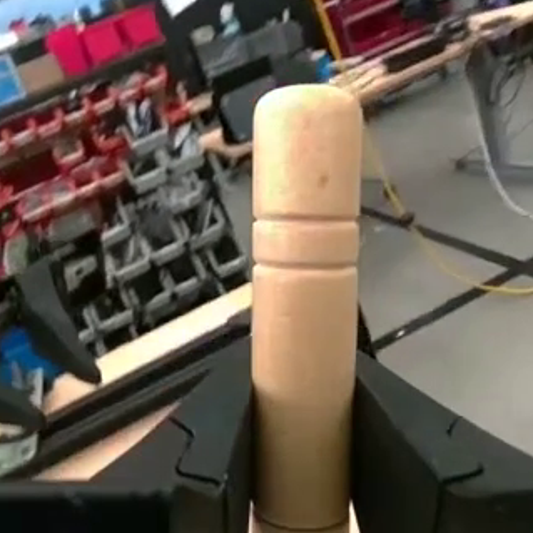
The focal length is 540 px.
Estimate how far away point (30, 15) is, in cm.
422.5
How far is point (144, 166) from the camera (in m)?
2.099
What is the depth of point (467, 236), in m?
2.481
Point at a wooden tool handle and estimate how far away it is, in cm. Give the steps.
Location: (308, 116)
Opposite edges: (252, 328), (354, 331)
Span in the image = √((354 − 252)² + (331 − 328)²) = 102 px
True span ≈ 1.6 cm
Distance from the camera = focal length × true span / span in the image = 540 × 1.6 / 102 = 8.5 cm
